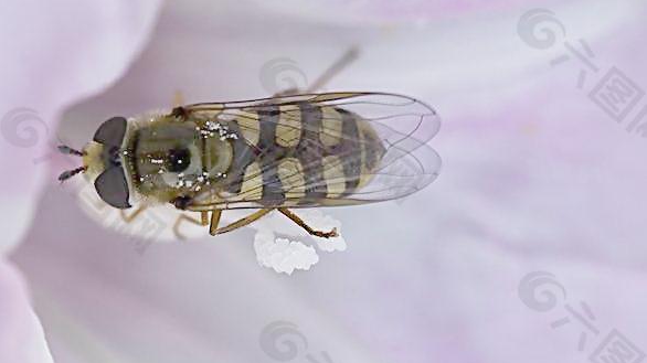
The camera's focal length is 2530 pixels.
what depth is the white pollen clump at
75mm
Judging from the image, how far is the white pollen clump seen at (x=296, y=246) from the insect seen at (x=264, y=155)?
3mm
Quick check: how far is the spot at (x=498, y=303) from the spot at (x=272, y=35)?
11mm
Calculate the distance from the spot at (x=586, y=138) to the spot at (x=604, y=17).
4mm
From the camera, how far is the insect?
74mm
